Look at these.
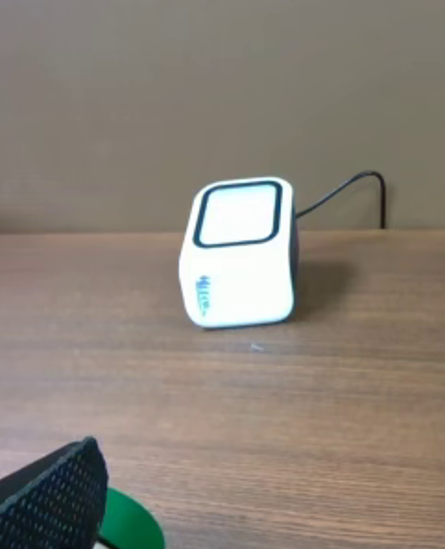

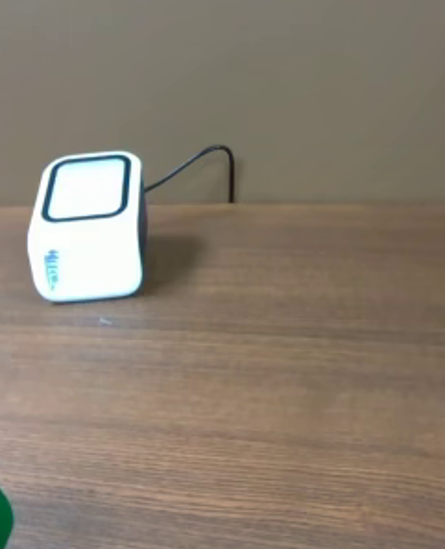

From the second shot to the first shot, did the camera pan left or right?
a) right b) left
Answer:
b
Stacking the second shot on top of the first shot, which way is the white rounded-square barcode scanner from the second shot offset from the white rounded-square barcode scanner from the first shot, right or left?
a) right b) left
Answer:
b
